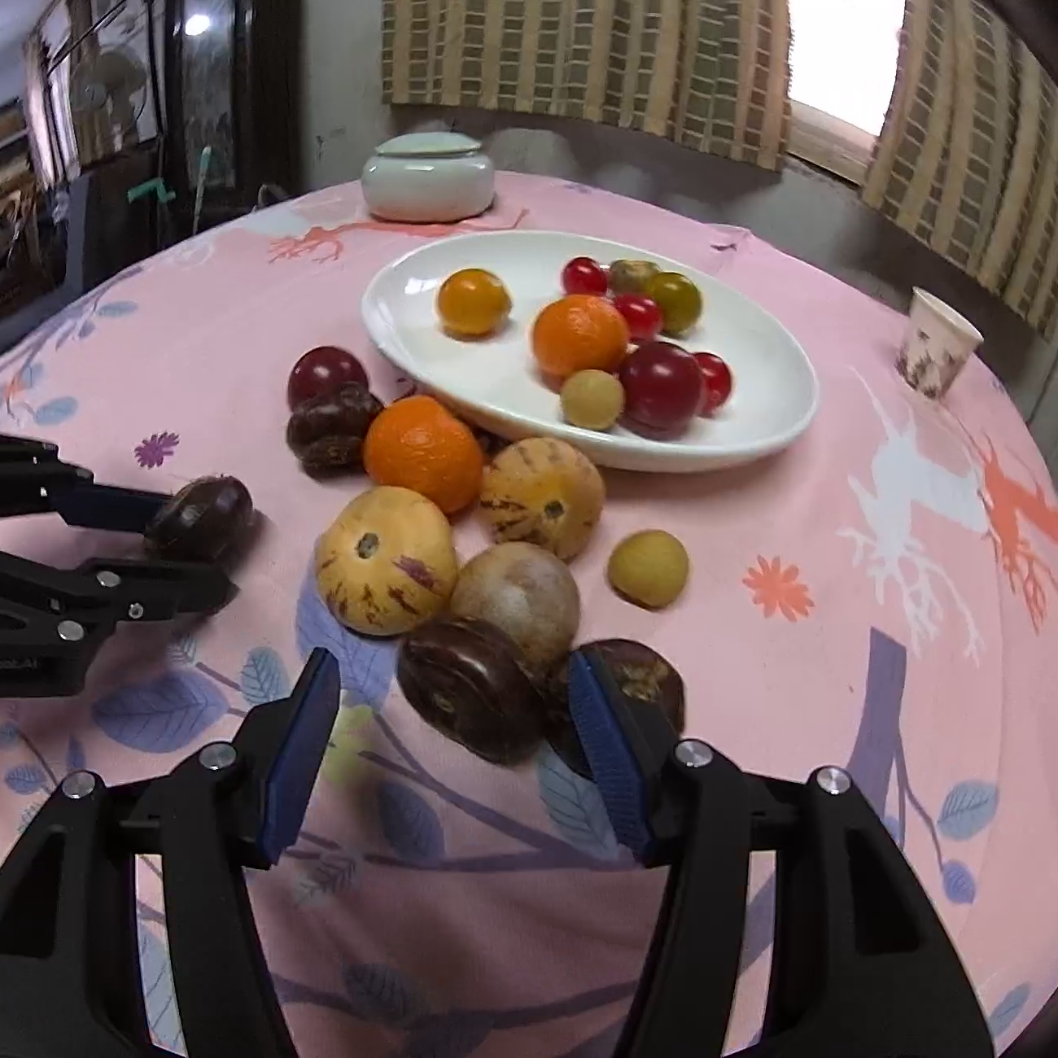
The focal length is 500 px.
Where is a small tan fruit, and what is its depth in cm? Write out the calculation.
Location: (383, 563)
Edge pixels: (325, 602), (447, 522)
Size in the image = sqrt((447 - 325)^2 + (602 - 522)^2) = 146 px
Real size: about 4.4 cm
Depth = focal length * real size / size in the image = 500 * 4.4 / 146 = 15.1 cm
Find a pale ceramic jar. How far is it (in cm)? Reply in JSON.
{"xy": [424, 177], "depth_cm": 38.7}
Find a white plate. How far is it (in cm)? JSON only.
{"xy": [487, 380], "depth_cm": 23.7}
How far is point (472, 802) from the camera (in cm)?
12.6
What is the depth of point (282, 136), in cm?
105.4
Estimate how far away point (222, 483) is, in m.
0.17
